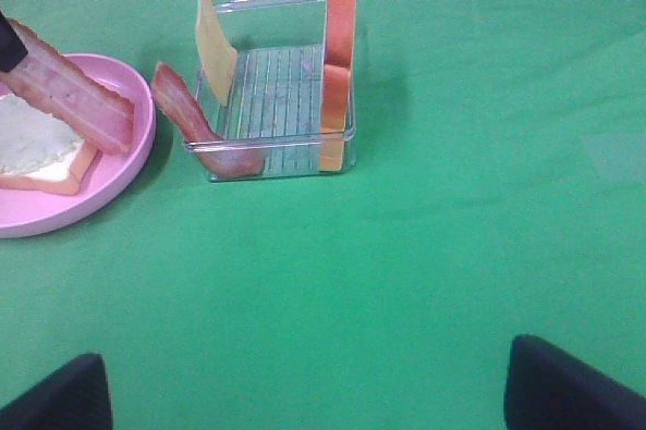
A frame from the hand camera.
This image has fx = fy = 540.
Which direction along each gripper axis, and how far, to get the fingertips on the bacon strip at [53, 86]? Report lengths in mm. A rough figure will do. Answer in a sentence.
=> The fingertips need to go 170mm to the left, 35mm up and 316mm forward.
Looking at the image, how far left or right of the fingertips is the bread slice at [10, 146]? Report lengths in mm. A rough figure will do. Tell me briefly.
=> Looks like 226mm to the left.
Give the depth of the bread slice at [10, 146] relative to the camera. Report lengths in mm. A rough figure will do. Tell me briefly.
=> 447mm.
